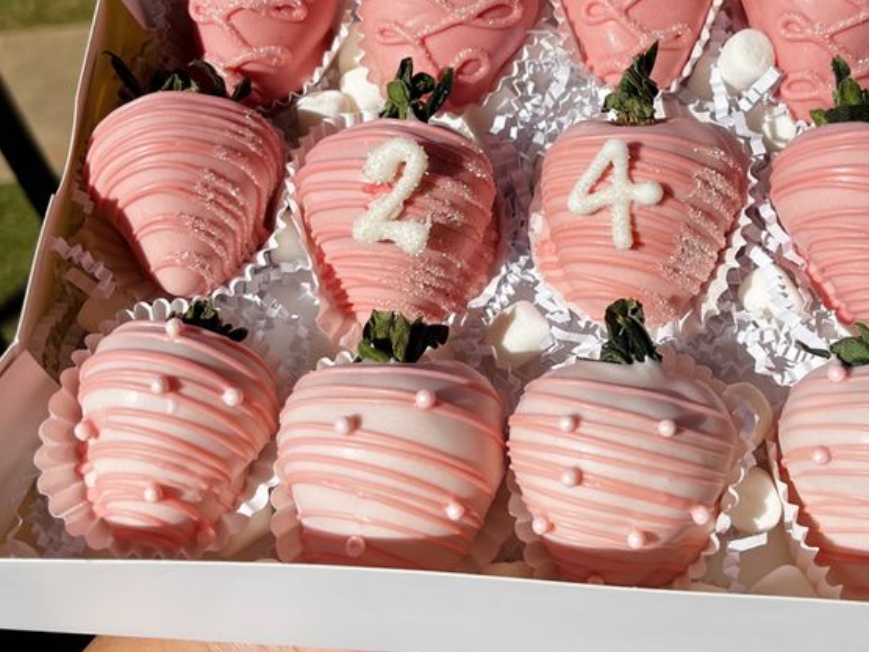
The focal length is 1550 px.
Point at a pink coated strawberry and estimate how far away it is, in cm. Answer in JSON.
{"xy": [624, 460], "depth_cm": 30.0}
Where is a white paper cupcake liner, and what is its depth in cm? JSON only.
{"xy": [66, 444], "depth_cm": 31.4}
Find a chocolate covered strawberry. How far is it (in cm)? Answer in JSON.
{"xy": [636, 204], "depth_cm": 33.2}
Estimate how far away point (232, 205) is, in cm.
34.5
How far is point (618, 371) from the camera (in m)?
0.31
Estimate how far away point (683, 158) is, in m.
0.34
